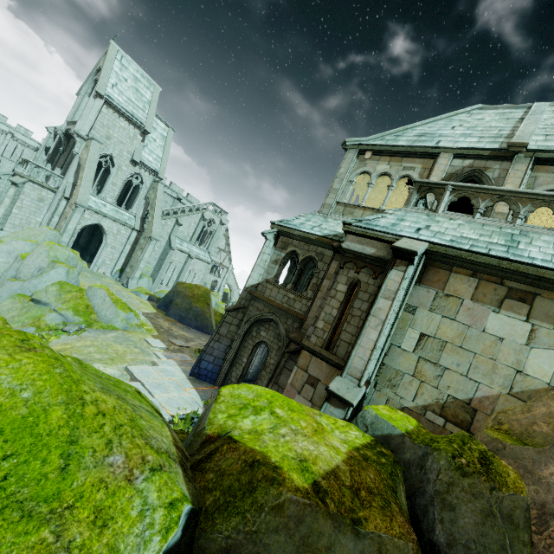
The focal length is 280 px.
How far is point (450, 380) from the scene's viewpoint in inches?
277

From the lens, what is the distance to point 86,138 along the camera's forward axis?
25406 millimetres

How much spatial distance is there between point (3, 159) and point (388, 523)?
226 feet

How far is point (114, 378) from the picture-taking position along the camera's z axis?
350 centimetres

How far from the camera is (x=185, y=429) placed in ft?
30.4

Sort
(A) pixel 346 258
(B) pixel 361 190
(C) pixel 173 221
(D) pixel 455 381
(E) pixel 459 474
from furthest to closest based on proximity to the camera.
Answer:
1. (C) pixel 173 221
2. (B) pixel 361 190
3. (A) pixel 346 258
4. (D) pixel 455 381
5. (E) pixel 459 474

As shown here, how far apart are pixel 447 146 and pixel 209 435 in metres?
14.0

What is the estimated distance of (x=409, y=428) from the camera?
416cm

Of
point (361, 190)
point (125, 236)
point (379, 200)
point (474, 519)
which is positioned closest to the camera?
point (474, 519)

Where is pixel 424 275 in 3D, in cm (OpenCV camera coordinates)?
(428, -4, 803)

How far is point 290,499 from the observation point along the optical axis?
2170 mm

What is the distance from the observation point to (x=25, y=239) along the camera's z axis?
20.7m

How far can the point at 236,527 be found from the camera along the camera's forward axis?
6.66 ft

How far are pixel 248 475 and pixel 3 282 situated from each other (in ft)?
79.4

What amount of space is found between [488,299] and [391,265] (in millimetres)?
2476

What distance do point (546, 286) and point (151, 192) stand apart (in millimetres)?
33194

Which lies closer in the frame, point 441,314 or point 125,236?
point 441,314

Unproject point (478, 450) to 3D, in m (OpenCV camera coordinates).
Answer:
(2.62, 2.26, 3.61)

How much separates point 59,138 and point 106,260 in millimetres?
13914

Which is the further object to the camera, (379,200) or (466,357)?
(379,200)

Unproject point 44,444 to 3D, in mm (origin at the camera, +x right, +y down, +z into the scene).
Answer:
(-1304, 940, 1555)

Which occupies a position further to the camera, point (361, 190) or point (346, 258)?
point (361, 190)

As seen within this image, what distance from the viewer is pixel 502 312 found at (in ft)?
22.6
